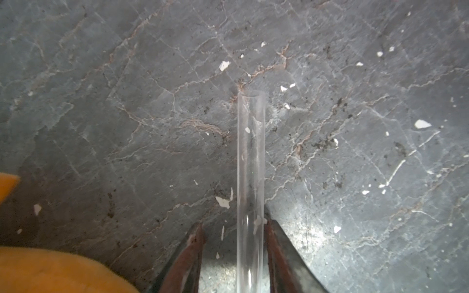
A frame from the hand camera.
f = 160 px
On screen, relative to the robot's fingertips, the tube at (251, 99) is higher.
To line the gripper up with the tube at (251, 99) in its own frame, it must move 2.5 inches up.
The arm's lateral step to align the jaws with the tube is 0.4 inches to the right.
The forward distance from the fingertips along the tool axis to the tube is 1.4 inches.
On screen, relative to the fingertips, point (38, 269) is lower.
